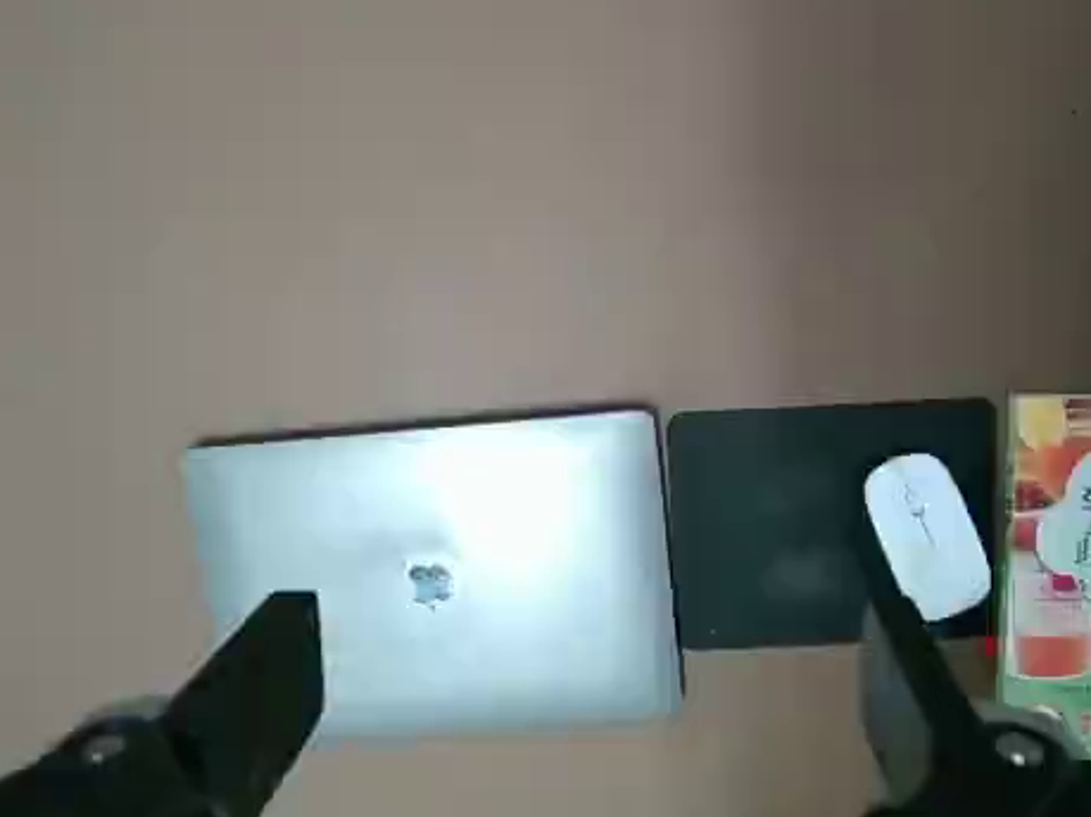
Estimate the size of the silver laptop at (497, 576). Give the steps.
Actual size ≈ 30.2 cm
Edges: (211, 600), (666, 562)
Apparent size = √((666 - 211)² + (600 - 562)²) = 457 px
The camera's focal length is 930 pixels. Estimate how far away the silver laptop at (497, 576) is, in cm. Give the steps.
Distance from the camera = focal length · actual size / apparent size = 930 · 30.2 / 457 = 61.5 cm
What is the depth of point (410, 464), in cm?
58.7
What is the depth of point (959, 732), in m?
0.103
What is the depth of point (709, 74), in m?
0.555
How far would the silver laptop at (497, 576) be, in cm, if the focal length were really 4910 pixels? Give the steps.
Distance from the camera = focal length · actual size / apparent size = 4910 · 30.2 / 457 = 324.5 cm
